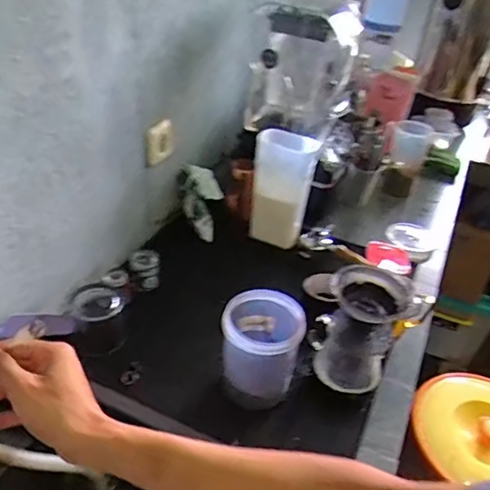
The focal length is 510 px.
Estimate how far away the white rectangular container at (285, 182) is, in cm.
110.6
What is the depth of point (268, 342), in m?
0.735
